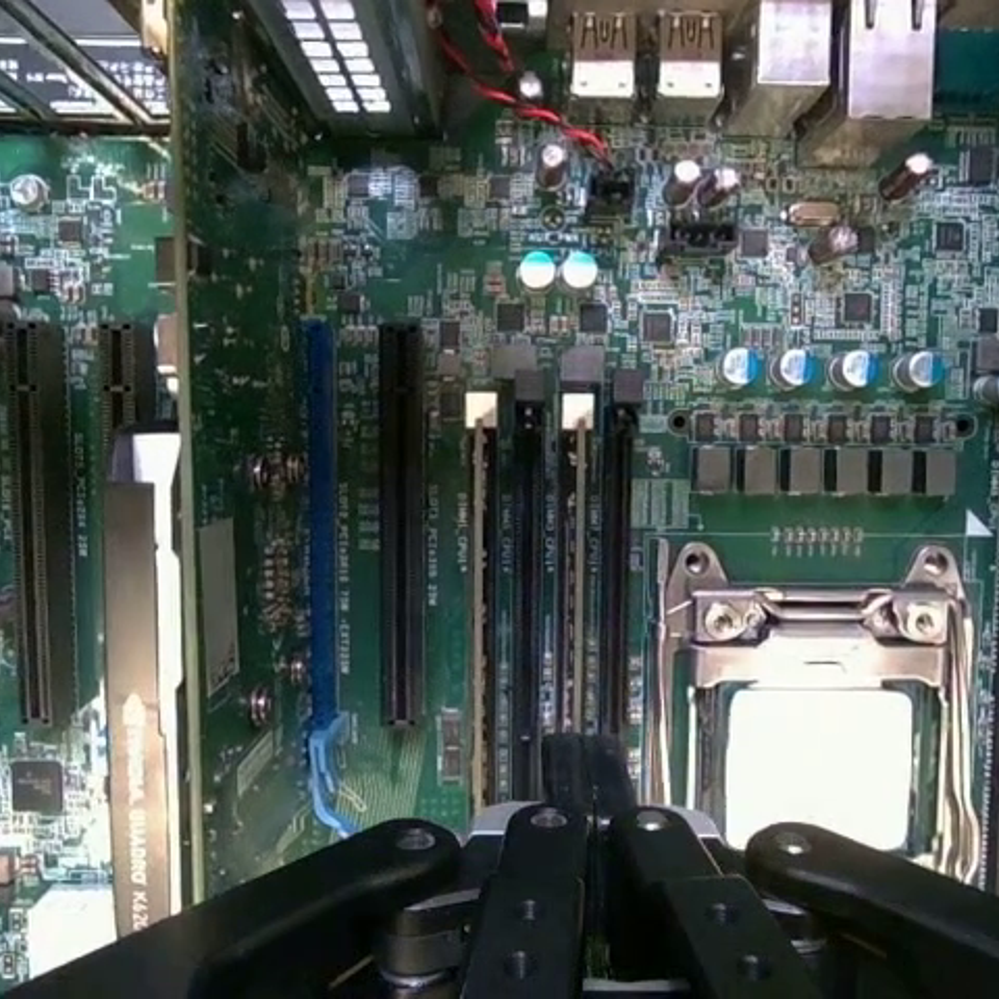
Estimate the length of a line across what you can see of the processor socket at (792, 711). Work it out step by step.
Physical size: about 7.5 cm
Edges: (650, 710), (971, 713)
Size in pixels = sqrt((971 - 650)^2 + (713 - 710)^2) = 321 px
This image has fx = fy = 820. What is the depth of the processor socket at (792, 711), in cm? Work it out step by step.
Distance from the camera = focal length * physical size / size in pixels = 820 * 7.5 / 321 = 19.2 cm
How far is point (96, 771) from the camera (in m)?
0.191
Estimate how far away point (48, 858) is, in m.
0.192
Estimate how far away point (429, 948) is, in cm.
9.4
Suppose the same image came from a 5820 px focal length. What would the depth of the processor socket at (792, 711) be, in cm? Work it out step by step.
Distance from the camera = focal length * physical size / size in pixels = 5820 * 7.5 / 321 = 136.0 cm
